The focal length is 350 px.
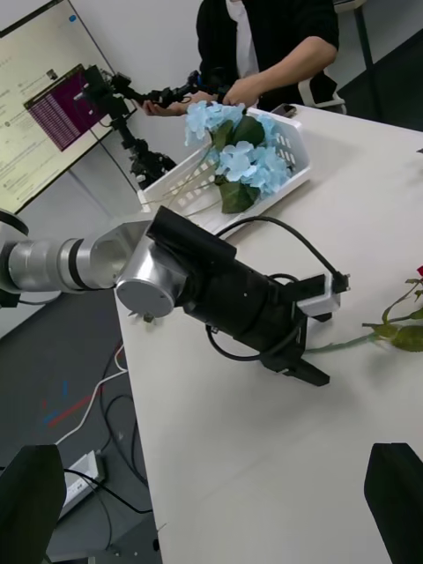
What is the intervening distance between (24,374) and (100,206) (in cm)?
125.6

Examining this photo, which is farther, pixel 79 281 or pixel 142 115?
pixel 142 115

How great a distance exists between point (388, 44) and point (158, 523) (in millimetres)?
3240

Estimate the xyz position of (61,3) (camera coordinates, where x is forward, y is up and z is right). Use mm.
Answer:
(1766, 1440, -751)

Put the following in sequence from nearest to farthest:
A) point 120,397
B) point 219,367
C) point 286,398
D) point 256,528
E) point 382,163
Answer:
point 256,528, point 286,398, point 219,367, point 382,163, point 120,397

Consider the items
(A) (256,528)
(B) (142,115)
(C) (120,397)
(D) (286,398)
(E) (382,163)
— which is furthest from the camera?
(B) (142,115)

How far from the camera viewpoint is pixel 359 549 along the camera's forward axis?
32.5 cm

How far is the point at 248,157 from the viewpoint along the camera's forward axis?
28.45 inches

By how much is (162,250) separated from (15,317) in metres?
2.818

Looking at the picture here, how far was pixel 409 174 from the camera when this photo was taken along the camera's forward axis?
0.610 metres

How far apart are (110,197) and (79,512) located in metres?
1.850

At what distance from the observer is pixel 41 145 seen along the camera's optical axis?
72.79 inches

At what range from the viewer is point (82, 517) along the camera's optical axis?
1.387 m

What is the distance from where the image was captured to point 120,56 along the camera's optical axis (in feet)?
6.681

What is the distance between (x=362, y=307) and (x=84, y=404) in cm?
171.3

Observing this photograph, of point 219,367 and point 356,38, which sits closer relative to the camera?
point 219,367

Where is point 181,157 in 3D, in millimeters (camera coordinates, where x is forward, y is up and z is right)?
(2462, 897, -178)

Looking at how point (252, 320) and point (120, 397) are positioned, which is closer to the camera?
point (252, 320)

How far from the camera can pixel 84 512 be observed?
140.1cm

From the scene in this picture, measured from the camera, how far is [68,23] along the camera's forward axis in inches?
70.73

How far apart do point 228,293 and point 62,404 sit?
186.9cm

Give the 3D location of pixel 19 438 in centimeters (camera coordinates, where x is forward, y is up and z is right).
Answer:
(191.6, -86.8, -104.6)

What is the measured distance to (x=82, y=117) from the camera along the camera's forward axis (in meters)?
1.941
